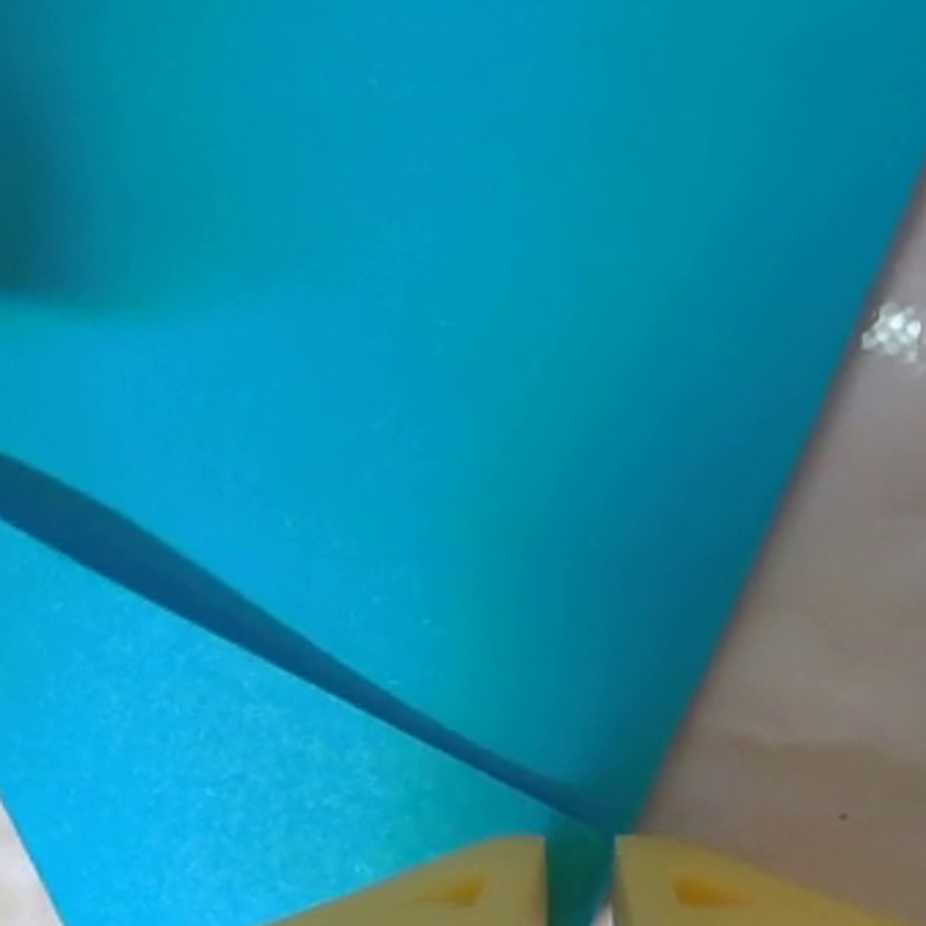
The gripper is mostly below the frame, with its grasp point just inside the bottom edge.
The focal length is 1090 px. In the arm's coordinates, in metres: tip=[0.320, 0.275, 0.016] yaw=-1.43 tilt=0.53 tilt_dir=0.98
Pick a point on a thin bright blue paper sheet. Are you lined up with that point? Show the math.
Thin bright blue paper sheet: pixel (389, 191)
Spot straight below the gripper: (612, 854)
Error right in the image ≈ -0.020 m
Error up in the image ≈ 0.060 m
Image right, in the arm's axes = (cos(yaw), sin(yaw)) = (cos(-1.43), sin(-1.43)) = (0.140, -0.990)
Image up, in the arm's axes = (-sin(yaw), cos(yaw)) = (0.990, 0.140)
Move = error right × image right + error up × image up = -0.020 × (0.140, -0.990) + 0.060 × (0.990, 0.140) = (0.057, 0.028) m
Target = tip + move = (0.320, 0.275) + (0.057, 0.028) = (0.377, 0.303) m
Distance to move = √(0.057² + 0.028²) = 0.064 m
Lined up (within 0.02 m)? 0.064 ≥ 0.02, so no
